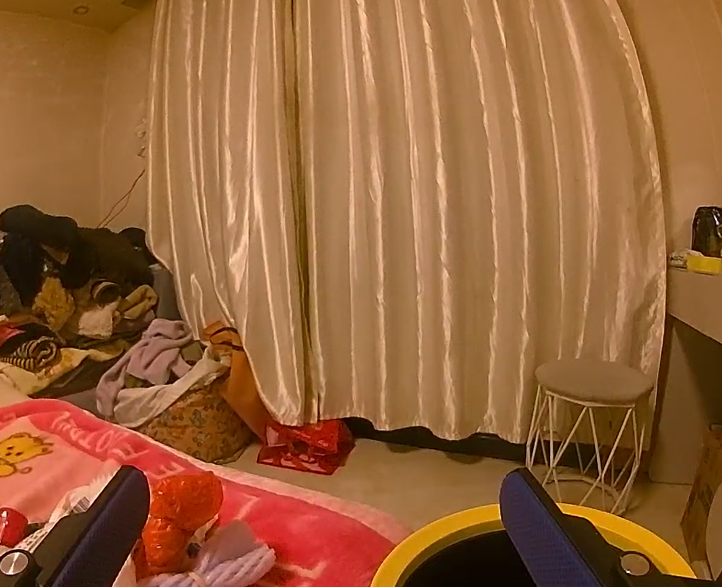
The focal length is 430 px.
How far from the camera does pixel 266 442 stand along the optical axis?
157.4cm

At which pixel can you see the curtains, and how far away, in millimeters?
[400,171], 1461 millimeters

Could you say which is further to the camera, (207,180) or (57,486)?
(207,180)

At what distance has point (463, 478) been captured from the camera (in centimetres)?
136.4

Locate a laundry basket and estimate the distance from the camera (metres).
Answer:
[189, 411], 1.422 metres

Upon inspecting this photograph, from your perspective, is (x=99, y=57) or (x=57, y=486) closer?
(x=57, y=486)

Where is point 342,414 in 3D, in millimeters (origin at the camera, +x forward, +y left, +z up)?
(1632, 71, -469)

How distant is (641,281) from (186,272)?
1.873m

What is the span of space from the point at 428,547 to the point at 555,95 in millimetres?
1412

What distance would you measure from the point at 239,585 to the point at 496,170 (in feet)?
4.411

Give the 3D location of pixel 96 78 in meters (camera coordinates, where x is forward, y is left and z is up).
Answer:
(2.367, 1.808, 1.616)

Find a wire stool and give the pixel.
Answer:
(589,432)

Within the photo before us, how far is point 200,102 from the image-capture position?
5.848 feet

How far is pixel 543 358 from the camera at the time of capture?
1325 mm

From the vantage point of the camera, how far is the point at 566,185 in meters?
1.263

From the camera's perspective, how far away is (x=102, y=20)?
2248 mm

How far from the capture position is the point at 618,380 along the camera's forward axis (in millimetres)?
1025

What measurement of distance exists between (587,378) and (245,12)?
77.30 inches

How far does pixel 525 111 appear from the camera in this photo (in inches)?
49.98

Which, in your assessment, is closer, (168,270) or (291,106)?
(291,106)
